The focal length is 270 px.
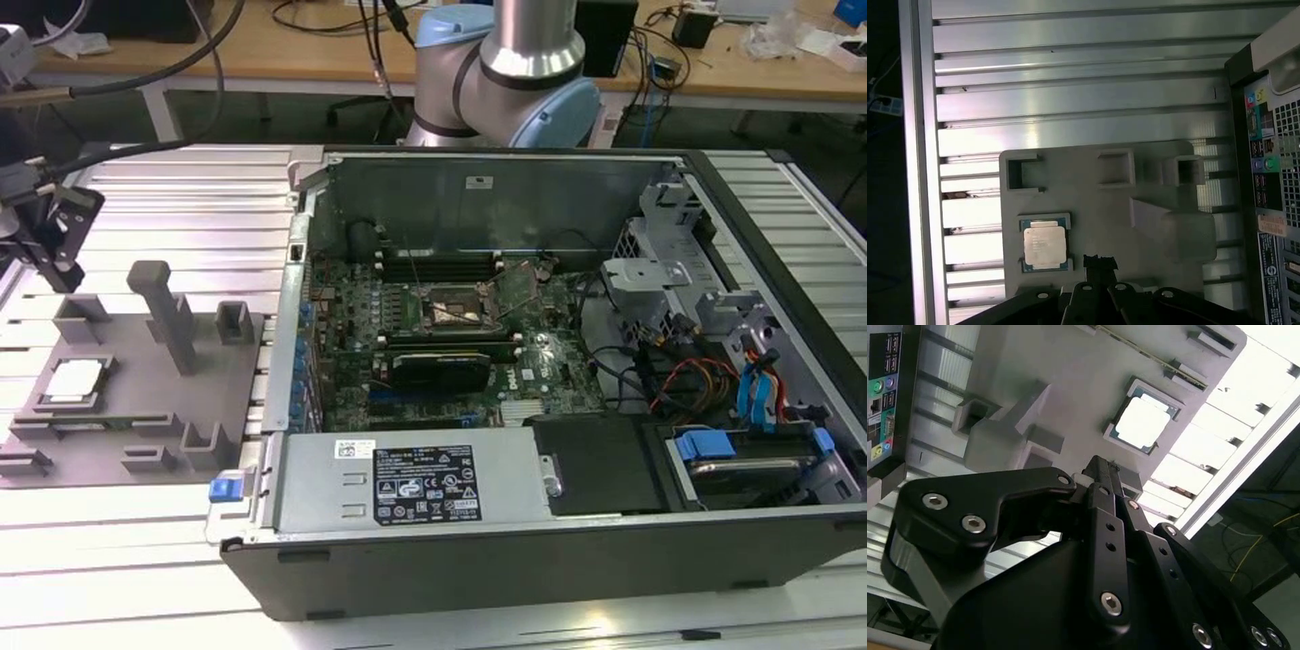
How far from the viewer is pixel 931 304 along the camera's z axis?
0.957 feet

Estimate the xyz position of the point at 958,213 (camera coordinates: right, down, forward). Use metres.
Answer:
(-0.140, 0.054, 0.297)

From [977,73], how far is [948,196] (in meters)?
0.144

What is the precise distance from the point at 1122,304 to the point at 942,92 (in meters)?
0.303

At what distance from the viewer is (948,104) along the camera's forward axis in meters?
0.301

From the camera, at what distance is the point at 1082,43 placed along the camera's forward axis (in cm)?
30.9

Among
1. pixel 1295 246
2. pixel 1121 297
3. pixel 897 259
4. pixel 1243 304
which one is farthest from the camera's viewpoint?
pixel 897 259

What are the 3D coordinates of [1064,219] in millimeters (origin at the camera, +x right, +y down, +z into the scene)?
(-20, 56, 281)

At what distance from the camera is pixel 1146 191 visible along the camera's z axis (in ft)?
0.977

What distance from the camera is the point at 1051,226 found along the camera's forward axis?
0.916ft

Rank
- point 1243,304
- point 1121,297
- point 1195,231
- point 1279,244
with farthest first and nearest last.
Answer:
1. point 1243,304
2. point 1279,244
3. point 1195,231
4. point 1121,297

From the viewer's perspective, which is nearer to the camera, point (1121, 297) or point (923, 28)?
point (1121, 297)

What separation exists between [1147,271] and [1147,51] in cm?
25.1

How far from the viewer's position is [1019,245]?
0.289 meters

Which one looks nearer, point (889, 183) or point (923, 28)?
point (923, 28)

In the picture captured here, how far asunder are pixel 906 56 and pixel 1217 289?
0.440 metres

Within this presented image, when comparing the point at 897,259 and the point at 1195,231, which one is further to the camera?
the point at 897,259

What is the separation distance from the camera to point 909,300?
3.558 feet

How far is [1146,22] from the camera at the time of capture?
31.2 centimetres

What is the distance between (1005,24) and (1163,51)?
0.610 ft

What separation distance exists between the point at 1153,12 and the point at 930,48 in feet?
0.857

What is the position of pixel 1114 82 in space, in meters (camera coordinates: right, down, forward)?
(0.036, -0.096, 0.308)

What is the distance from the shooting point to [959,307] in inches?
11.54
